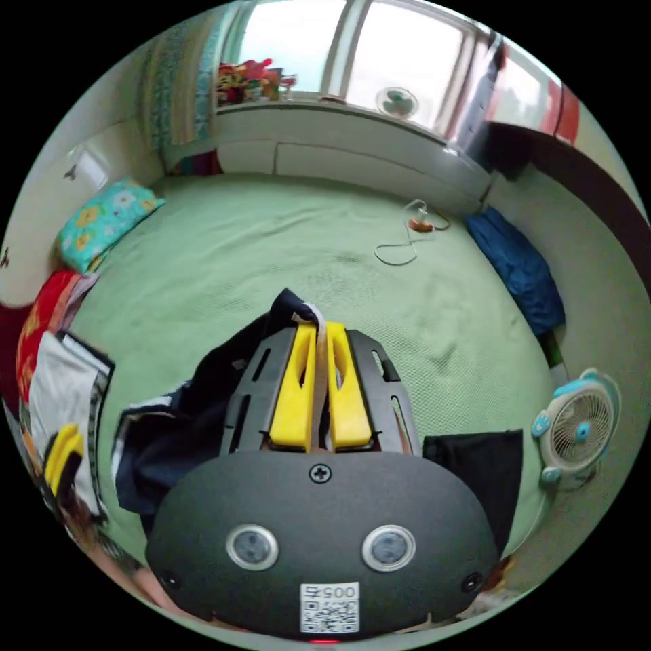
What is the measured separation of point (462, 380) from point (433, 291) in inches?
9.43

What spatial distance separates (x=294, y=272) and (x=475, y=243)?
0.92m

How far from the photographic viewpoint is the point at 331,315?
0.36m

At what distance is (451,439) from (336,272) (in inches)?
15.72

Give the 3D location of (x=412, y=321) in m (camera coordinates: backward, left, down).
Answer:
(-0.380, -0.180, -0.019)

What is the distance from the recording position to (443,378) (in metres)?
0.32

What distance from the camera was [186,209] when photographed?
526mm

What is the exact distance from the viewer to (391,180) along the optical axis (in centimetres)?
79.5

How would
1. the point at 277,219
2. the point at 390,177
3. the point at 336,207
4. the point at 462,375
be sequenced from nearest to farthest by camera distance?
the point at 462,375
the point at 277,219
the point at 336,207
the point at 390,177

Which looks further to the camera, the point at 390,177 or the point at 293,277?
the point at 390,177

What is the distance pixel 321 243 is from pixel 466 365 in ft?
1.54

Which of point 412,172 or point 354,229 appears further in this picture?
point 412,172

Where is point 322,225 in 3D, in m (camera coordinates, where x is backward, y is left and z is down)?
(-0.543, 0.018, -0.329)

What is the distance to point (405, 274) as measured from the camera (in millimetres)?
464

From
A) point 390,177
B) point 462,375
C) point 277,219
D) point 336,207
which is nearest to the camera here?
point 462,375

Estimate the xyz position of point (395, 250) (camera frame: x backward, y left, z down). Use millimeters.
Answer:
(-521, -204, -240)

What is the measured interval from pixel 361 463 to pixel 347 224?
651 mm

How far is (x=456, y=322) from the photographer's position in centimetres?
40.0

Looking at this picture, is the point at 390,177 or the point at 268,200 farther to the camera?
the point at 390,177

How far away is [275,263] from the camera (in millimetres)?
416

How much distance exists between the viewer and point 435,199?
835 mm

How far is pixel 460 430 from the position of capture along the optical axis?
0.859ft

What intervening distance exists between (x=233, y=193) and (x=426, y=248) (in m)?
0.80
